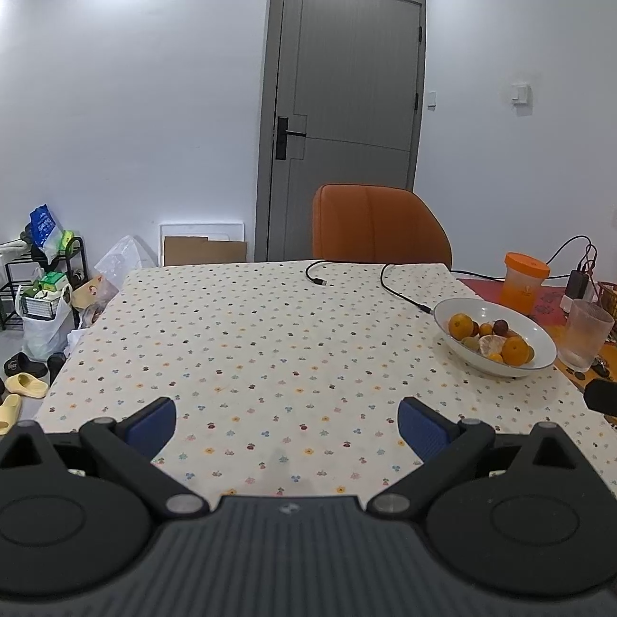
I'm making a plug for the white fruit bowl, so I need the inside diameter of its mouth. 18.5 centimetres
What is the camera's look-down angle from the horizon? 27°
